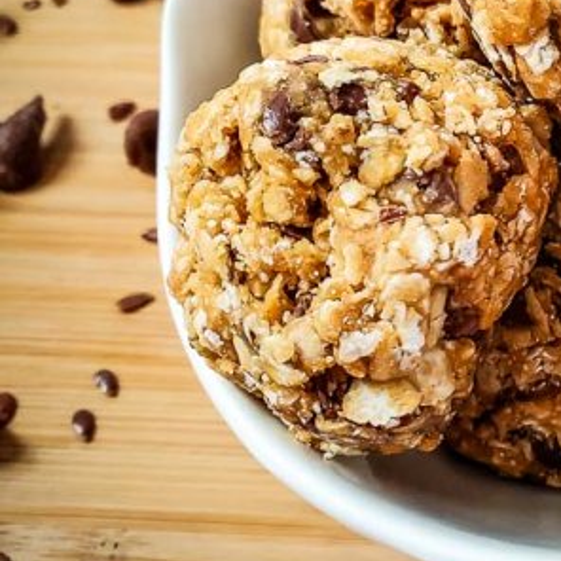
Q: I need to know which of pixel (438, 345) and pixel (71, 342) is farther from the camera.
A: pixel (71, 342)
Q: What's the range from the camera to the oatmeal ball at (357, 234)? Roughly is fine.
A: 186mm
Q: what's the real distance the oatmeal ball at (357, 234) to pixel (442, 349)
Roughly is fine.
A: 13mm
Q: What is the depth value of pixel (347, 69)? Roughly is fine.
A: 193mm
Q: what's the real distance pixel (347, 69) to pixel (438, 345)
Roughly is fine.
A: 28mm
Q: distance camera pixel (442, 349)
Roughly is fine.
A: 186mm
